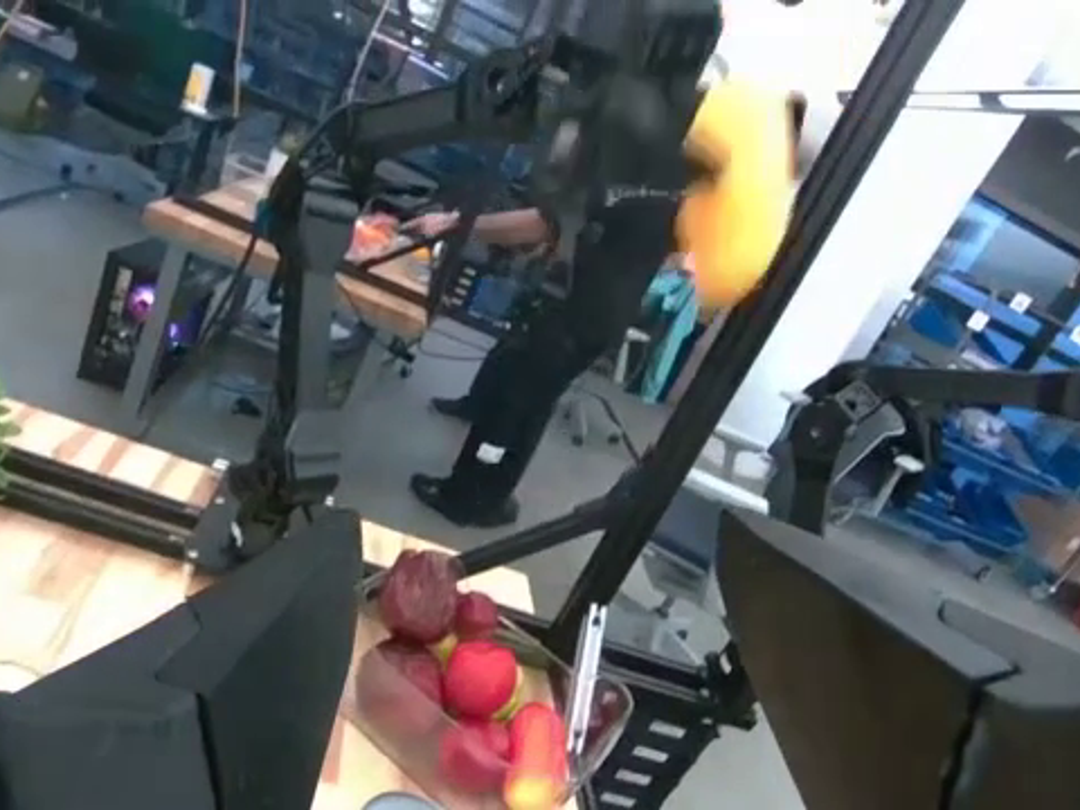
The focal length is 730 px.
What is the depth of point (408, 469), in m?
2.996
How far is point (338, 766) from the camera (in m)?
0.609
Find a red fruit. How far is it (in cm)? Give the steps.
Position in the image: (475, 741)
Endpoints: (439, 757), (507, 757)
Span in the image = 507 - 439 = 68 px
True span ≈ 5.8 cm
Distance from the camera = focal length × true span / span in the image = 730 × 5.8 / 68 = 62.3 cm
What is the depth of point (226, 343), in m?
3.140
